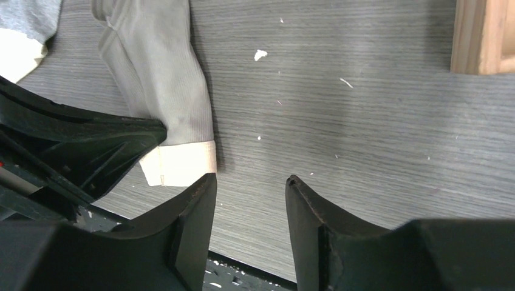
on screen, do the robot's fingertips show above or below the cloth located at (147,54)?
In the image, the robot's fingertips are below the cloth located at (147,54).

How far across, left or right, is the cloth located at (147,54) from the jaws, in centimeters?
I'd say 8.3 centimeters to the left.

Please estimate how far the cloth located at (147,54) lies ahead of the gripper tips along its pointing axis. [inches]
Approximately 4.4 inches.

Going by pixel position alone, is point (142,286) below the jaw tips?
Yes.

